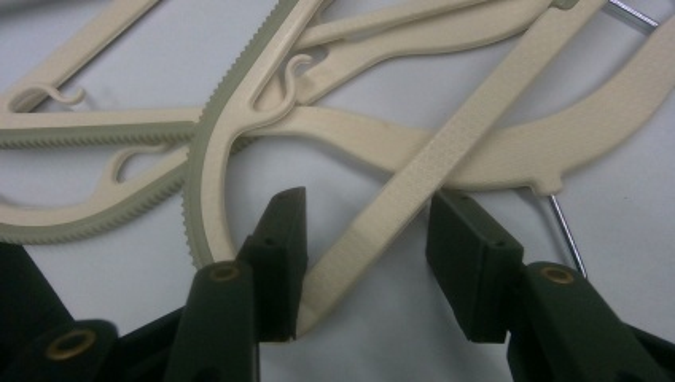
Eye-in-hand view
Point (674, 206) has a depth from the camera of 10.5 cm.
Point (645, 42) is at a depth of 11.4 cm.
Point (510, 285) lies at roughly 6.8 cm from the camera.
